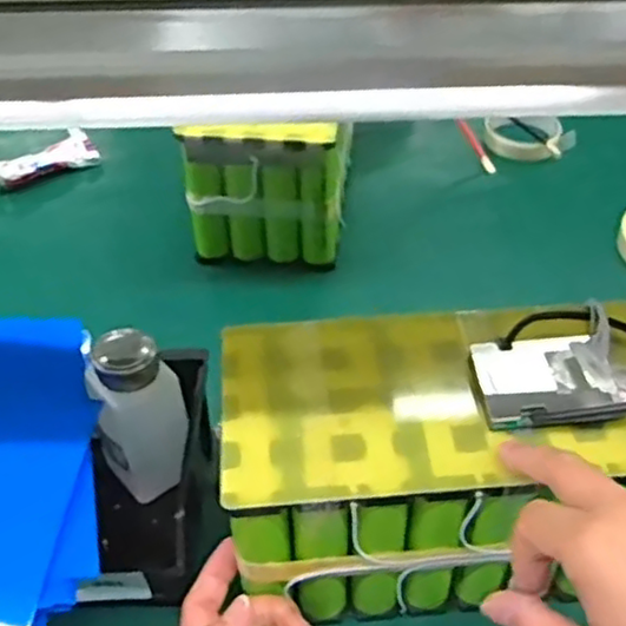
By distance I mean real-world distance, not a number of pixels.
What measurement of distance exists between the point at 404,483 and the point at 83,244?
49.3 centimetres

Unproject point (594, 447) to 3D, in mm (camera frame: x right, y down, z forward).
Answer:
(158, 76, 423)

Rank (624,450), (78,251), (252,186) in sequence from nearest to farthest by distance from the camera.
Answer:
(624,450), (252,186), (78,251)

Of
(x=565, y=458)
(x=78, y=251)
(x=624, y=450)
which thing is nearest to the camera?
(x=565, y=458)

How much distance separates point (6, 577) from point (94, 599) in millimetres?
69

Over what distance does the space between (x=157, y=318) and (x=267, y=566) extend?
1.090 ft

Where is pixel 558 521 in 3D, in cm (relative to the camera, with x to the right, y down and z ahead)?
(10.9, 9.3, 33.4)

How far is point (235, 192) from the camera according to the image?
714 mm

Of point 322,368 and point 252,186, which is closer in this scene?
point 322,368

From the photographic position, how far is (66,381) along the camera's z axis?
0.53m

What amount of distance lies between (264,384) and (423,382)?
0.311 ft

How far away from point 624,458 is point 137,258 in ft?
1.66

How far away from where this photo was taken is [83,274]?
759mm

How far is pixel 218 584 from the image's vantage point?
0.46m

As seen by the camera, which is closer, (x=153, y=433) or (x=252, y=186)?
(x=153, y=433)

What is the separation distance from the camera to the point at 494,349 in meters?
0.46

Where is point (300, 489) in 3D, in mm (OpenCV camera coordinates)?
(-7, 94, 406)

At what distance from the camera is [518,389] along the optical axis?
0.44 meters

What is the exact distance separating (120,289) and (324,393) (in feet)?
1.15

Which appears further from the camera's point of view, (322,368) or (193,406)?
(193,406)

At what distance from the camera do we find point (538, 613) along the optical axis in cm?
34.3

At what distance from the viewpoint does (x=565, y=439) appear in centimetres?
42.5

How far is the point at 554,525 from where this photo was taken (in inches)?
13.10
